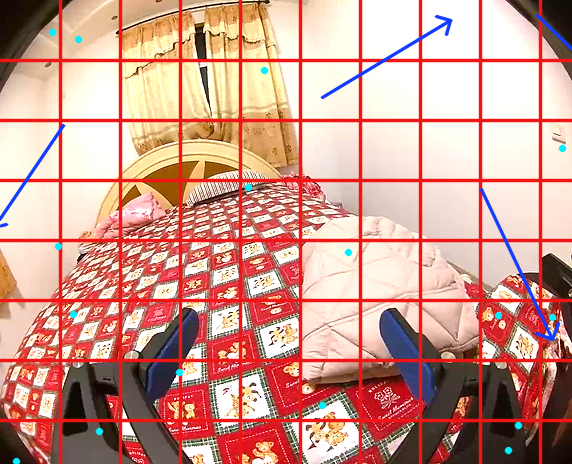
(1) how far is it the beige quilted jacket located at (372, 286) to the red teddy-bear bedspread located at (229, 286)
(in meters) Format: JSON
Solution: {"value_m": 0.360}
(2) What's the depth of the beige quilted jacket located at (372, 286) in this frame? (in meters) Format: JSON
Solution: {"value_m": 0.277}
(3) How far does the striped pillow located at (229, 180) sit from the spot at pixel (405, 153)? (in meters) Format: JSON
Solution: {"value_m": 1.232}
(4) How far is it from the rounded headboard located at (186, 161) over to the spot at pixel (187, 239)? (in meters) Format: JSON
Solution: {"value_m": 1.055}
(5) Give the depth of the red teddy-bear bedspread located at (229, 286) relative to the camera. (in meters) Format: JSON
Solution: {"value_m": 0.524}
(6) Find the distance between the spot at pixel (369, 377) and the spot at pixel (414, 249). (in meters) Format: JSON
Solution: {"value_m": 0.206}
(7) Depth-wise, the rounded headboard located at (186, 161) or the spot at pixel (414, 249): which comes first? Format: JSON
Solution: {"value": "spot at pixel (414, 249)"}
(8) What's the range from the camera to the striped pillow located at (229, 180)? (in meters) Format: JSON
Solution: {"value_m": 1.460}
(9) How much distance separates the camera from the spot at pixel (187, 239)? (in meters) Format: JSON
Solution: {"value_m": 0.855}
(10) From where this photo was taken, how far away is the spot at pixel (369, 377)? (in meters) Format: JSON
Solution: {"value_m": 0.235}
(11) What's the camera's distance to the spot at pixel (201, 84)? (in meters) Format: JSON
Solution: {"value_m": 1.366}
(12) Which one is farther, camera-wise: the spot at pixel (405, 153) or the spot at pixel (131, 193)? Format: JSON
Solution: {"value": "spot at pixel (131, 193)"}
